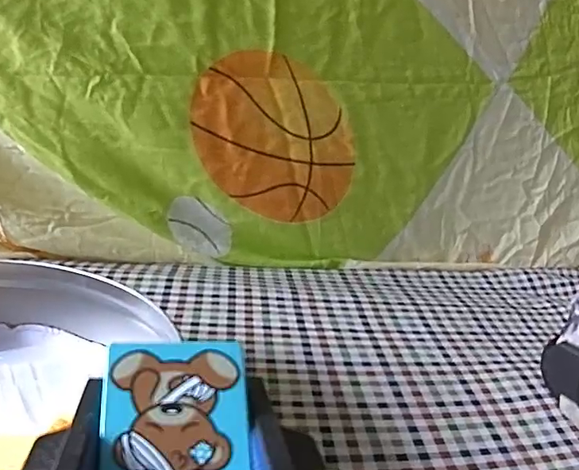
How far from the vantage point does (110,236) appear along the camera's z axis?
0.449 metres

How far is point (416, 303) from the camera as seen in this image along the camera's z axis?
0.439 m

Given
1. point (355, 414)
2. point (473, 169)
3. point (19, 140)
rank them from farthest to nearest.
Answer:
point (473, 169), point (19, 140), point (355, 414)

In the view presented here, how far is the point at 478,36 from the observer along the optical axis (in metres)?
0.438

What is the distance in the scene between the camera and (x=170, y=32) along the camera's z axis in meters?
0.376

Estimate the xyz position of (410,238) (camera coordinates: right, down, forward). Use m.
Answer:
(0.129, 0.002, 0.507)

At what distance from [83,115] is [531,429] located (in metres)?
0.426

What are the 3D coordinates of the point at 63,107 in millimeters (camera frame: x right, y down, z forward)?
(-192, -116, 382)

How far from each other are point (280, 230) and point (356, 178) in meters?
0.089

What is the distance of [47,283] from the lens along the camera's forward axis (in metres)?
0.274

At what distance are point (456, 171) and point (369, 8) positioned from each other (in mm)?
183

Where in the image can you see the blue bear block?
(174, 425)

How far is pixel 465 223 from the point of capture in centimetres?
51.2

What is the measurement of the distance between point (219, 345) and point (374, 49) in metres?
0.382

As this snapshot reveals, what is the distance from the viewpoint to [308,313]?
1.314 feet

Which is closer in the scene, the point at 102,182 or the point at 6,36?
the point at 6,36

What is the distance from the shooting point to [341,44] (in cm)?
41.3

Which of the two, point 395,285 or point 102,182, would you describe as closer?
point 102,182
